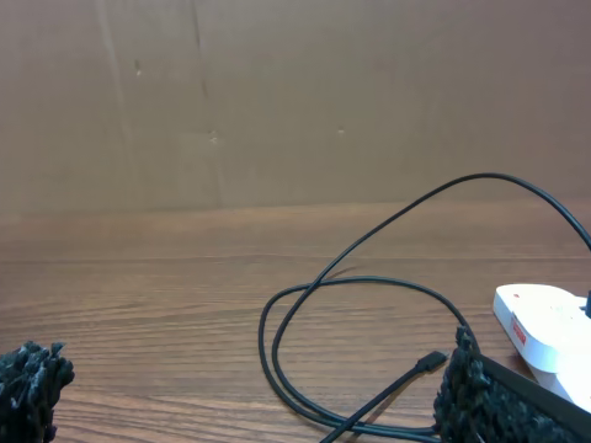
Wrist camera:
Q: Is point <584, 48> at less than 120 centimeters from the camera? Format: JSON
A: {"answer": true}
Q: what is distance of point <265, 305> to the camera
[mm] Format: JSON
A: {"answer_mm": 411}
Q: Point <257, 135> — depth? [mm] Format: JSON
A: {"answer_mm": 603}
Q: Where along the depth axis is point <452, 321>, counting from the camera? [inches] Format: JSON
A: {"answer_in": 14.9}
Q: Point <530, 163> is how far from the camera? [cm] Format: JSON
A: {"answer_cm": 59.8}
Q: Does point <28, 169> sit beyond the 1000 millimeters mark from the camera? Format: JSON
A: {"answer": false}
